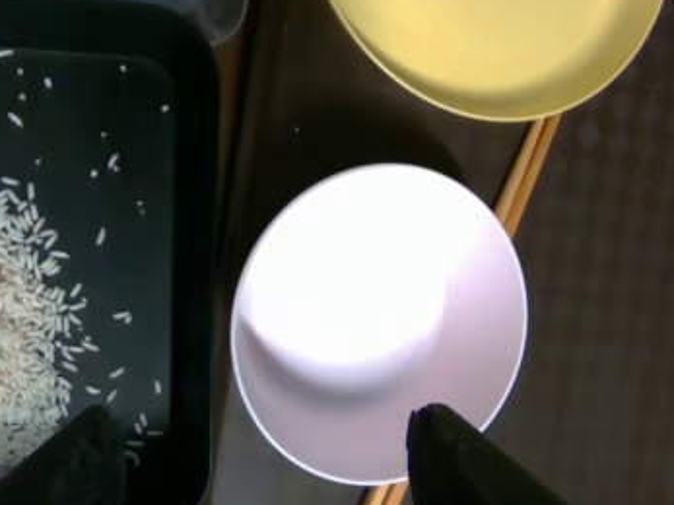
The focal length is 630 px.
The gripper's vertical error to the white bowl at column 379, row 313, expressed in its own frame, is 4 inches down.
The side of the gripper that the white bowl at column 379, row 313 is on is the right.
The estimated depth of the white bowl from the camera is 11 inches.
